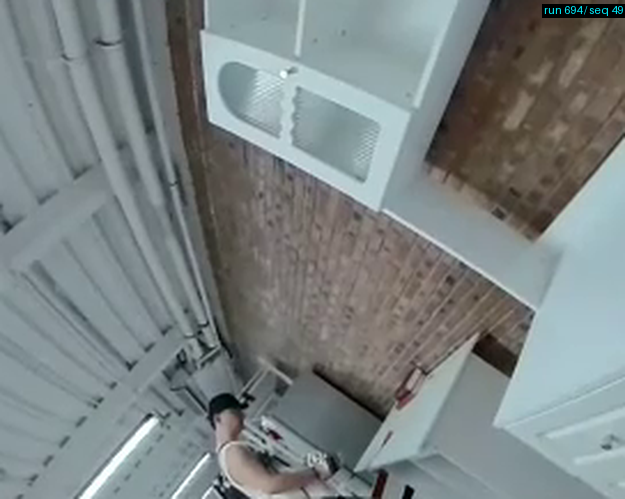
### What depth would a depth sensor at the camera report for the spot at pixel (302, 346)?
Roughly 9.0 feet

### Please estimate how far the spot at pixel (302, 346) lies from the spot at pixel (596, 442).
Roughly 8.0 feet

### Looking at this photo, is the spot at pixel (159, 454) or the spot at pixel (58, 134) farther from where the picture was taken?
The spot at pixel (159, 454)

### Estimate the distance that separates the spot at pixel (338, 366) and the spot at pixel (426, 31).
Roughly 7.5 feet

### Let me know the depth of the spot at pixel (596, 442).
Roughly 1.4 feet

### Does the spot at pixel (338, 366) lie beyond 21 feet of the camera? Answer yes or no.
No

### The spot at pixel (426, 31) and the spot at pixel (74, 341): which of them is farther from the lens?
The spot at pixel (74, 341)

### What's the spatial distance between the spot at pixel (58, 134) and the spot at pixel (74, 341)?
Roughly 5.1 feet

